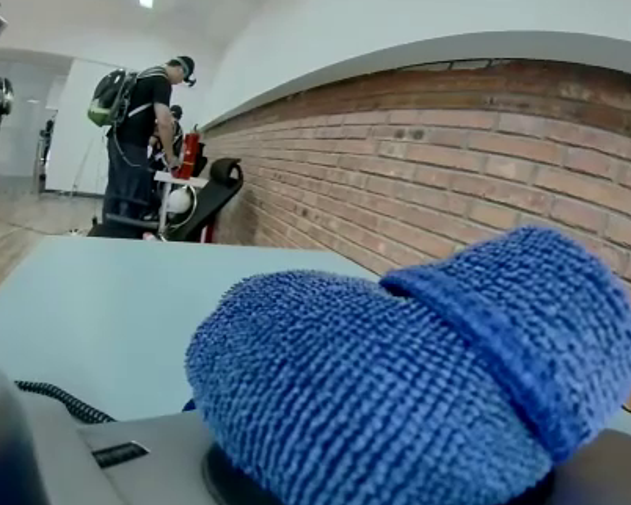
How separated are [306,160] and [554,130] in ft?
3.17

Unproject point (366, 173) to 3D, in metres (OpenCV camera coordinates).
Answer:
(0.164, -0.271, 0.773)

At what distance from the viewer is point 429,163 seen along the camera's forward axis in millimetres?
576

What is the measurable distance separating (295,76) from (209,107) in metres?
2.69

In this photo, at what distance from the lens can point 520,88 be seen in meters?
0.37

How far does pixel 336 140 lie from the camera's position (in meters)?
0.93

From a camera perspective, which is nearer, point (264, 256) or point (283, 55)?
point (264, 256)

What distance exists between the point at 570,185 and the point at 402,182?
0.44 m

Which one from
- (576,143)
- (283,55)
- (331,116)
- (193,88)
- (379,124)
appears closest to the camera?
(576,143)

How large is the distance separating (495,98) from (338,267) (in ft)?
2.08

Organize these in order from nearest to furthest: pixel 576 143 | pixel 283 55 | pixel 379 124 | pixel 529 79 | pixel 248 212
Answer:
1. pixel 576 143
2. pixel 529 79
3. pixel 379 124
4. pixel 283 55
5. pixel 248 212

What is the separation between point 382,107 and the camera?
2.420 ft

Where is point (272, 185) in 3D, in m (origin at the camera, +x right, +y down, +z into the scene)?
(-0.252, -0.375, 1.369)

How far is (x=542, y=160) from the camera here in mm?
339

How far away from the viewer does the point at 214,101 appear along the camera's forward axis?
279.5 cm

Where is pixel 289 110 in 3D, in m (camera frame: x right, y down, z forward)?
(-0.185, -0.827, 1.325)

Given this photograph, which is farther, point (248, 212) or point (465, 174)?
point (248, 212)

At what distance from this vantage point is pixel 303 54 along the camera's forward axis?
994 mm

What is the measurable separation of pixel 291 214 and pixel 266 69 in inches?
42.12

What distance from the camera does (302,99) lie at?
122.0cm

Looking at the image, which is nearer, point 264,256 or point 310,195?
point 264,256

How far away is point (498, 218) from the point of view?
418mm

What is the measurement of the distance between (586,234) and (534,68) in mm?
437
